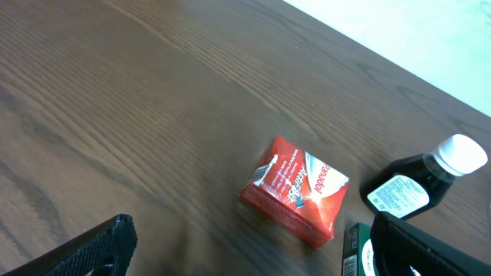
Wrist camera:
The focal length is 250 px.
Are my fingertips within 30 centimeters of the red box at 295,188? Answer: Yes
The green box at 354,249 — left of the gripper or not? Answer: No
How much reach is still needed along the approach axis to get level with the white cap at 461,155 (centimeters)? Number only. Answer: 9.9
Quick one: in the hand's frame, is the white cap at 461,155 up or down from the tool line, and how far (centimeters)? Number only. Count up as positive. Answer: -2.5
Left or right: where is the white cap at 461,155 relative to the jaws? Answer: right
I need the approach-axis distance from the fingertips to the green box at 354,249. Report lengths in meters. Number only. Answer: 0.080
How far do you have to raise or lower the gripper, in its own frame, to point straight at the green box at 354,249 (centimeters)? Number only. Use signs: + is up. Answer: -10.9
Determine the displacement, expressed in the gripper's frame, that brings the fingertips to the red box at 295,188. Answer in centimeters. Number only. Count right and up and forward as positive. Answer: [4.4, -6.4, 10.6]
